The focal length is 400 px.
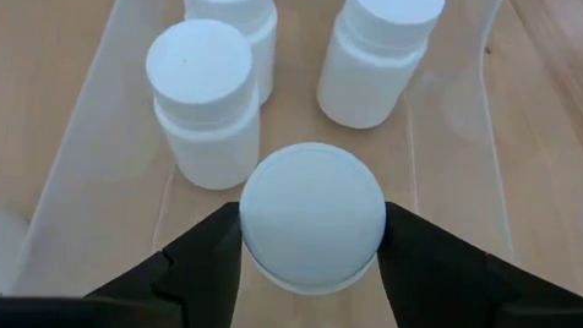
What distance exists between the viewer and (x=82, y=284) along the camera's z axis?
0.162 meters

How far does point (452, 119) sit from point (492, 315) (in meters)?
0.179

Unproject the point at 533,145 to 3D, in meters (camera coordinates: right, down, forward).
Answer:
(0.128, -0.010, 0.220)

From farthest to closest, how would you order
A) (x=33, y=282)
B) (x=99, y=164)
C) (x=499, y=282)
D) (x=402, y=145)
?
1. (x=402, y=145)
2. (x=99, y=164)
3. (x=33, y=282)
4. (x=499, y=282)

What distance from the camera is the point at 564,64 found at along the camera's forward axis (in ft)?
0.820

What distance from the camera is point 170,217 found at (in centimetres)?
18.0

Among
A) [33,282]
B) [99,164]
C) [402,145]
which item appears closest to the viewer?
[33,282]

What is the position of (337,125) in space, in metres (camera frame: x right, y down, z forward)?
(0.024, -0.020, 0.212)

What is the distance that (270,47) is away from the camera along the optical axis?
6.82 inches

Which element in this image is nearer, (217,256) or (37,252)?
(217,256)

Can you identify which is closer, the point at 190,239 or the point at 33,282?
the point at 190,239

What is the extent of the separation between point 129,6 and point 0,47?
77 mm

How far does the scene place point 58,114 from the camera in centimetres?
19.7

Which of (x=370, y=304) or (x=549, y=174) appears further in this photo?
(x=549, y=174)

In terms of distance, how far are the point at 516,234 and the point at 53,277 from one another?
21.0 centimetres

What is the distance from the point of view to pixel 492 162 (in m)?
0.212

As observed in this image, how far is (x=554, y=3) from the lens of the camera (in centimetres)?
27.6

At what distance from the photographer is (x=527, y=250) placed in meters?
0.192

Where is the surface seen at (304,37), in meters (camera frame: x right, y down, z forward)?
(0.007, -0.076, 0.238)

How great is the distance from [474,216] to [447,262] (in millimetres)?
137

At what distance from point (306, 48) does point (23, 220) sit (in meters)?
0.172

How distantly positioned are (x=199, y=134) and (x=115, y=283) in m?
0.079

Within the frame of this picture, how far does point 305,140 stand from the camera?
20.6cm
